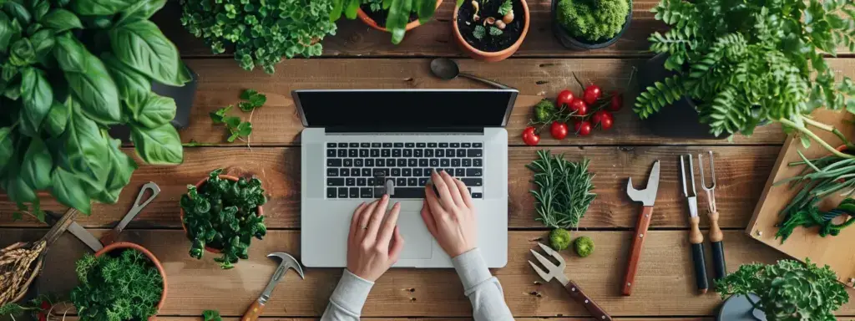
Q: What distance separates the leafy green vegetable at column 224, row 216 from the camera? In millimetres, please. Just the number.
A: 1019
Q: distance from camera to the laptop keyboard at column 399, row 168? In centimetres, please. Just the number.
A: 113.5
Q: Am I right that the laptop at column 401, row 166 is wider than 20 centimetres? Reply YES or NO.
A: YES
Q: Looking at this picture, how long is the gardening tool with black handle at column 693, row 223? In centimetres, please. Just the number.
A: 21.9
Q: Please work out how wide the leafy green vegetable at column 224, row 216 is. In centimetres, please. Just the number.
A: 12.7
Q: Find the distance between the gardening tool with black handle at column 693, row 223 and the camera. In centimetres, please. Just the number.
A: 114.6
